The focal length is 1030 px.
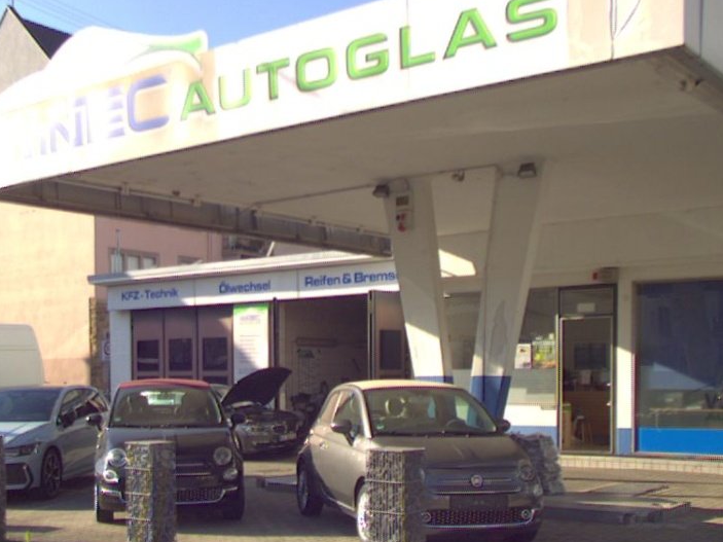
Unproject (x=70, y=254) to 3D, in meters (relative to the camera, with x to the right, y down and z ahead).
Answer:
(-12.05, -0.74, 41.67)

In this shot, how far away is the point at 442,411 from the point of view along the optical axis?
9.95m

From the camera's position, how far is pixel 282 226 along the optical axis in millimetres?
16500

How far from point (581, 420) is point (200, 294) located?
29.2ft

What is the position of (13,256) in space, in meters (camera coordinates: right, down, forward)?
(-15.19, -0.69, 43.78)

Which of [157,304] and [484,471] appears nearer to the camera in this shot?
[484,471]

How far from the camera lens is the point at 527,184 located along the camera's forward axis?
41.0ft

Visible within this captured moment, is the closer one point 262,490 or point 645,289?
point 262,490

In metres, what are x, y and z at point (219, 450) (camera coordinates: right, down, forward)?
(-1.50, 1.85, 10.68)

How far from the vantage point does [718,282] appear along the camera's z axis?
17.1 m

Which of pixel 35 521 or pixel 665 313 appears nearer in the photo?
pixel 35 521

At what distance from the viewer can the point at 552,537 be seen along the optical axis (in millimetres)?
9945

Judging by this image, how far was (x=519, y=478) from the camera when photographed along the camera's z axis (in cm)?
896

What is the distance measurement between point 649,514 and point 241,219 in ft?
24.3

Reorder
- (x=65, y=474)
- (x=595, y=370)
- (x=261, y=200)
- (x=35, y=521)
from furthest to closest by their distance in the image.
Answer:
(x=595, y=370)
(x=261, y=200)
(x=65, y=474)
(x=35, y=521)

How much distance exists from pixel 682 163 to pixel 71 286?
32652 millimetres

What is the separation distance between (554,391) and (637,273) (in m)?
2.32

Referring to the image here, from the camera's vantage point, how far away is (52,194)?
41.0 ft

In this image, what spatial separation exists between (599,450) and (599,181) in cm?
855

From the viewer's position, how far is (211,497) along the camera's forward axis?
10.4 meters

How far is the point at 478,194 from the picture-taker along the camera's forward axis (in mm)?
14693

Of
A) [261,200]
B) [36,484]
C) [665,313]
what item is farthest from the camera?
[665,313]

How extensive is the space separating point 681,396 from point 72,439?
972 cm
